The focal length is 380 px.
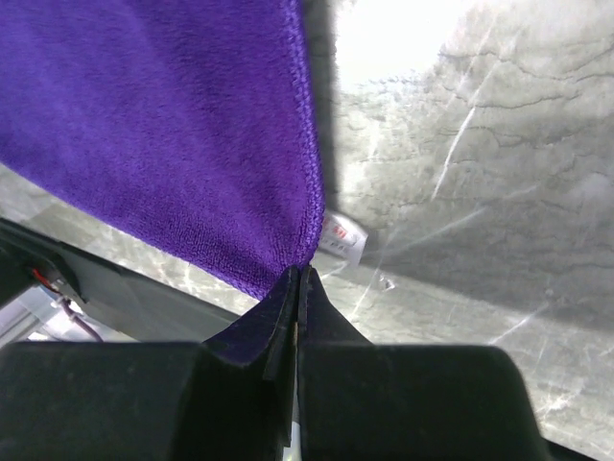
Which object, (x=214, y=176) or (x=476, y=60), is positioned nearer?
(x=476, y=60)

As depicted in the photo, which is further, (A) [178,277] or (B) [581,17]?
(A) [178,277]

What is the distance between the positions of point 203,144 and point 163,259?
12.6 centimetres

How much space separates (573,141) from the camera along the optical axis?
0.291 feet

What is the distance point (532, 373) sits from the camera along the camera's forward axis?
14.4 cm

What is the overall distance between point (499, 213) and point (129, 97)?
0.153m

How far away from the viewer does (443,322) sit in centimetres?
15.1

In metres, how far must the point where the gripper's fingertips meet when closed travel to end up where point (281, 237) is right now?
0.021

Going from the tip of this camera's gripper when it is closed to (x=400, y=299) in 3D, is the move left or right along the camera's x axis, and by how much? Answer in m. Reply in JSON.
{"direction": "right", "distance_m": 0.041}

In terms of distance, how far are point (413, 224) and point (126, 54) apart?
0.128m

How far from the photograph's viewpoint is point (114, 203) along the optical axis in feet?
0.719

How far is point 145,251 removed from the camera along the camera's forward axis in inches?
10.18

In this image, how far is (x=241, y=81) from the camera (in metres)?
0.126

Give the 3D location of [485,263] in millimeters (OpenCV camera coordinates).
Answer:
(56, 11, 123)

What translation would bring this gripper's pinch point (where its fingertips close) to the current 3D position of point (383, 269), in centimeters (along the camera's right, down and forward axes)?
(3.3, -0.2, 0.1)

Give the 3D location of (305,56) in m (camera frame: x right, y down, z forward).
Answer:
(-0.003, -0.050, 0.108)

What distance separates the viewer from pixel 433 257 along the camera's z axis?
5.24 inches

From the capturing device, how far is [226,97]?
134mm

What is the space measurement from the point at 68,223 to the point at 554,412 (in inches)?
13.45

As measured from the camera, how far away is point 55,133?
0.700 feet

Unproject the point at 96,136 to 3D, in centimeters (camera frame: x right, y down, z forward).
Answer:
(-11.3, -4.8, 19.4)

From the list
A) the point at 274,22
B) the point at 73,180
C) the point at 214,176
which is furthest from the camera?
the point at 73,180

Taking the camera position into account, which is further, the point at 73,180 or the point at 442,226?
the point at 73,180

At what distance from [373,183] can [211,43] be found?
70 mm

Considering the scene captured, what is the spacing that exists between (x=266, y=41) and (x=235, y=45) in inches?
0.49

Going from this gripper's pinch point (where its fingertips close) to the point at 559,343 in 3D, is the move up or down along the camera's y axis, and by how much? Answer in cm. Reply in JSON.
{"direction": "down", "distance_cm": 2.1}

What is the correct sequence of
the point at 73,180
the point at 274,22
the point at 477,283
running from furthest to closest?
the point at 73,180 > the point at 477,283 > the point at 274,22
